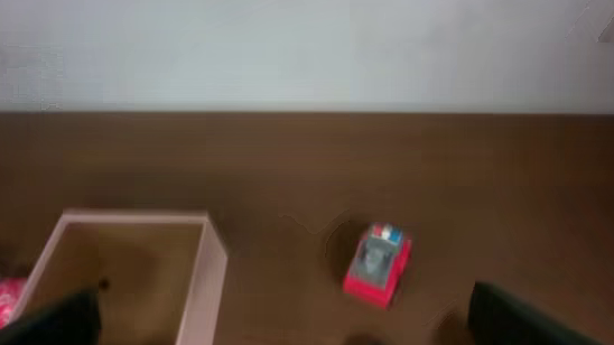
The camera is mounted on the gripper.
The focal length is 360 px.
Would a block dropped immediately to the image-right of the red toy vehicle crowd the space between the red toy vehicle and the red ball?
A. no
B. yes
A.
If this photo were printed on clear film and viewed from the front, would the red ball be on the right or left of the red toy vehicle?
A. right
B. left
B.
